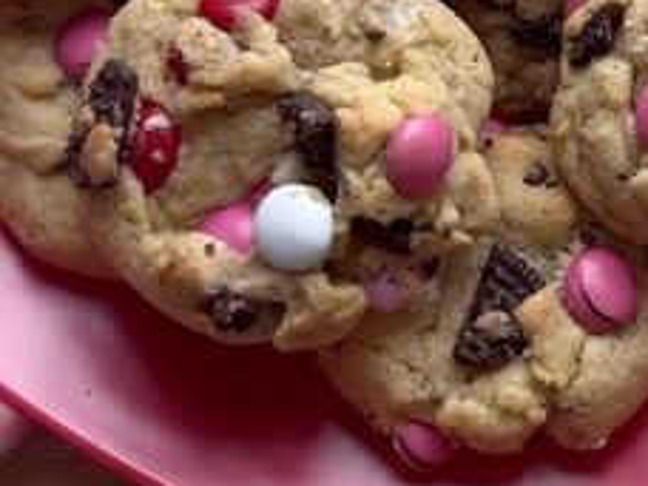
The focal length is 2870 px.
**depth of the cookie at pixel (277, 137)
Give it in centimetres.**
Approximately 50.6 cm.

